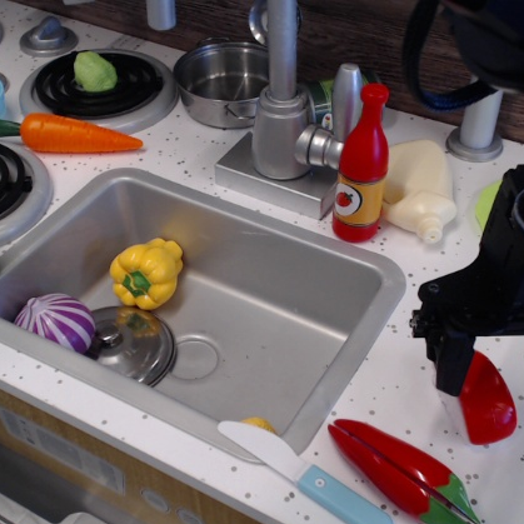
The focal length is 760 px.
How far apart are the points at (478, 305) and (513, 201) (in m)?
0.05
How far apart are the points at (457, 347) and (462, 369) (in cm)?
1.9
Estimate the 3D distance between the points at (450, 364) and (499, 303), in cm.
3.9
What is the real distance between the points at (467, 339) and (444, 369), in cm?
2.3
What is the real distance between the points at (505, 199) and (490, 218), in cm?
1.9
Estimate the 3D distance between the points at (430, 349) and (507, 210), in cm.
8.6
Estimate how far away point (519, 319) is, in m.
0.36
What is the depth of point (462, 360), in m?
0.36
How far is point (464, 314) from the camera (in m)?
0.35
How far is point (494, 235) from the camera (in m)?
0.35
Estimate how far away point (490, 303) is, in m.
0.34
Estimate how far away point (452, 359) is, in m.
0.36
